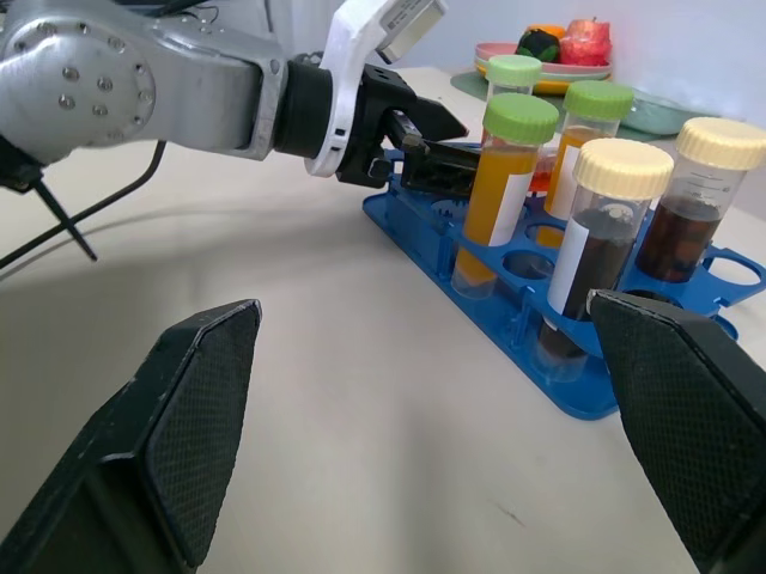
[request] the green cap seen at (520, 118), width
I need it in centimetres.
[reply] 3
